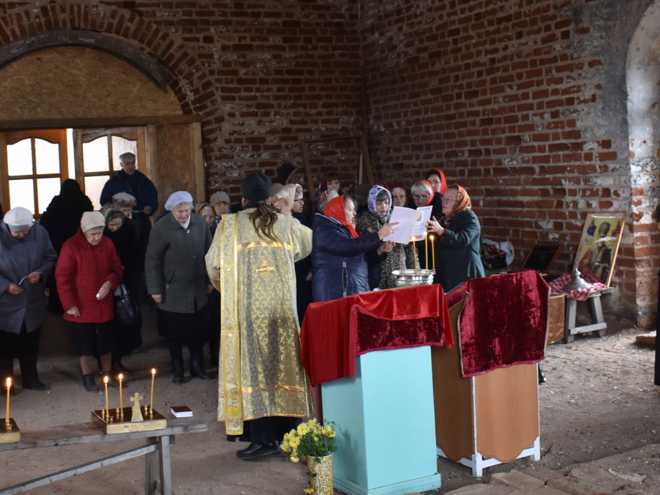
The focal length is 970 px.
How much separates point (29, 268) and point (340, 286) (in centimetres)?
253

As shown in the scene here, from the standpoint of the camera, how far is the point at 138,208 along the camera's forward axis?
1036cm

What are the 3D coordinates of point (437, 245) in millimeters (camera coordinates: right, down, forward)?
(802, -20, 7304)

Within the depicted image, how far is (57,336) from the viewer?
9.56 m

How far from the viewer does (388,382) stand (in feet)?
16.6

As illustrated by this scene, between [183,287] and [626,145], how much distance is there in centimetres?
405

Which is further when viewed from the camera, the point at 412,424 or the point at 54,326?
the point at 54,326

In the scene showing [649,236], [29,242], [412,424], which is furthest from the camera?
[649,236]

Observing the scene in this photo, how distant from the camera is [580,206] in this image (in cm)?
905

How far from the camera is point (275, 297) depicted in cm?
554

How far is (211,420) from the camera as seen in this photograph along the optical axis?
6.64m

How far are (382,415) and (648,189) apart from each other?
4571 millimetres

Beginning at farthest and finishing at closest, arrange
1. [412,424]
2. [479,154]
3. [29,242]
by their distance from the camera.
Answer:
[479,154]
[29,242]
[412,424]

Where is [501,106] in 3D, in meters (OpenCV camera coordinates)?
(1.74, -1.43, 9.83)

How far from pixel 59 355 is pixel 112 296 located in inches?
66.8

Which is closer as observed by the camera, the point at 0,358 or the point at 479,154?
the point at 0,358

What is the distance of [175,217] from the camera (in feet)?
24.4

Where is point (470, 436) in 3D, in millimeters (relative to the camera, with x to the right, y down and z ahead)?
(754, 1014, 5295)

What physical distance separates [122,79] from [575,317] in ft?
19.9

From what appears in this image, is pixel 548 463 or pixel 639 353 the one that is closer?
pixel 548 463

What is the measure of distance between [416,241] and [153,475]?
2599 millimetres

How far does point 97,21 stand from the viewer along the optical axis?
1081 centimetres

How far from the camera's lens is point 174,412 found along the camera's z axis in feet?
15.9
